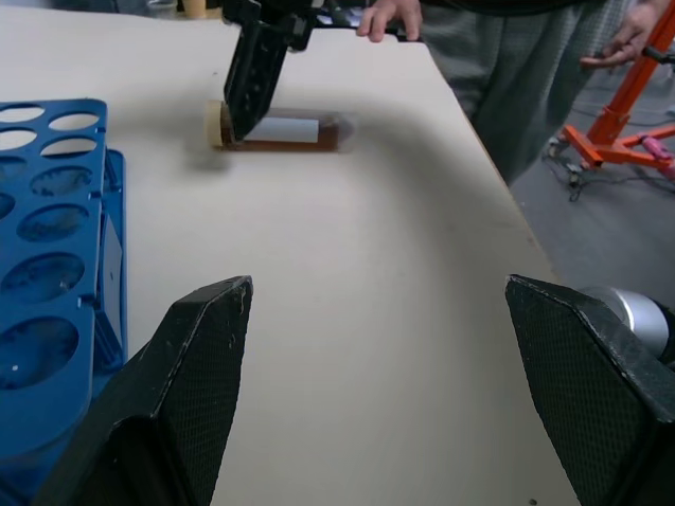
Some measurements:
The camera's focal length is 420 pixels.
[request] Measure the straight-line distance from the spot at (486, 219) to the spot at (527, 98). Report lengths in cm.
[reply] 69.0 centimetres
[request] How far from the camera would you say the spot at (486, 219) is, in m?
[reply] 0.278 metres
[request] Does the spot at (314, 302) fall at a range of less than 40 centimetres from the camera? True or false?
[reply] true
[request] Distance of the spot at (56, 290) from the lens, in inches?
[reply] 6.3 inches
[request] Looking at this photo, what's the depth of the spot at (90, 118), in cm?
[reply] 30.3 centimetres
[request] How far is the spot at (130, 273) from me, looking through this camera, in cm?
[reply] 22.2 centimetres
